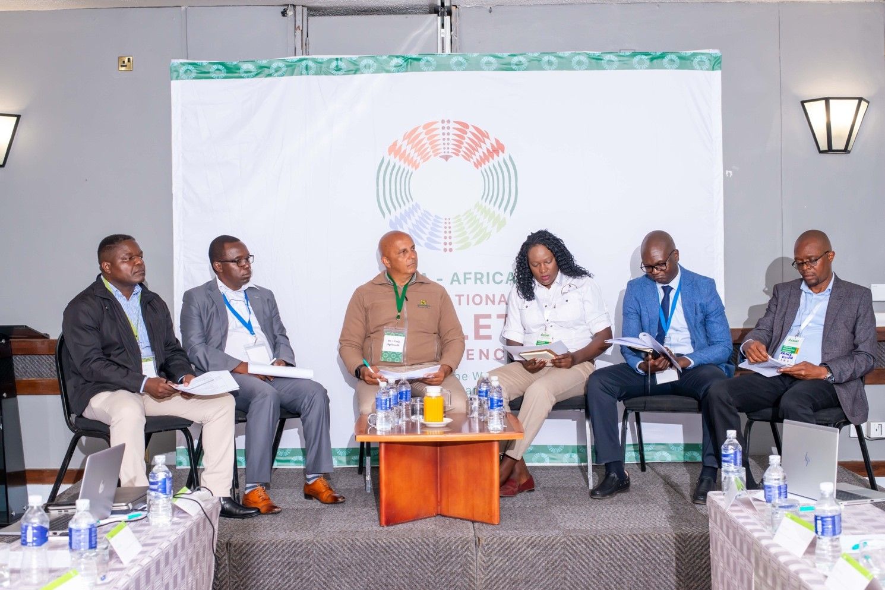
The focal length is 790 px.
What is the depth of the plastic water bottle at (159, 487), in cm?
221.5
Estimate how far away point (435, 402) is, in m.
3.389
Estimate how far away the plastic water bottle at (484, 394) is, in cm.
359.0
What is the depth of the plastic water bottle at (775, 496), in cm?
217.0
